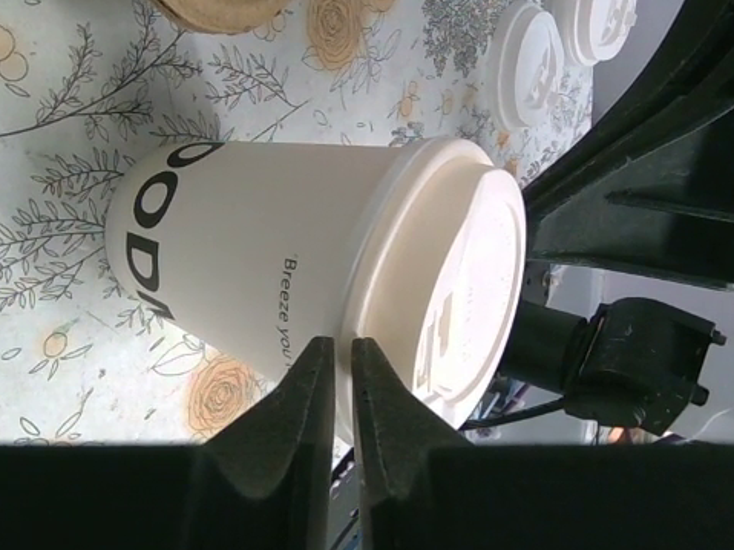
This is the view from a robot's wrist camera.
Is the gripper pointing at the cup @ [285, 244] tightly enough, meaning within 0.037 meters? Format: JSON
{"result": true}

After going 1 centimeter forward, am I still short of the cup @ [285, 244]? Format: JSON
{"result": true}

